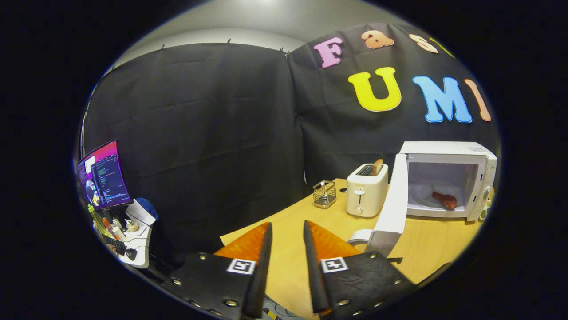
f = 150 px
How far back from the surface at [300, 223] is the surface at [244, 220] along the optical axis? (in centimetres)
33.2 centimetres.

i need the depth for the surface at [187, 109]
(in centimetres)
58.0 centimetres.

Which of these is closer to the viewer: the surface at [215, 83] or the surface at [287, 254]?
The surface at [287, 254].

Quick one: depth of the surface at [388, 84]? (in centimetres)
53.9 centimetres.

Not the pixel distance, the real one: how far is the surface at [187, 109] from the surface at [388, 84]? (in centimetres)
111.1 centimetres.

